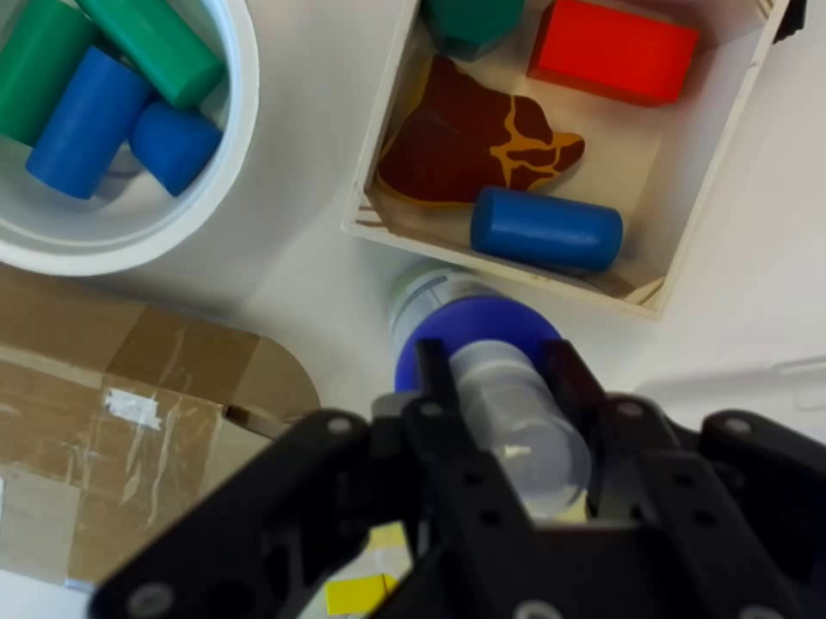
To slide the blue cylinder located at column 98, row 110 toward the red block located at column 610, row 52, which way do I push it, left or right, from the camera's view?
Answer:
Right.
In a horizontally flipped copy of this image, which side of the blue cylinder located at column 98, row 110 would the red block located at column 610, row 52 be on, right or left?
Answer:
Left.
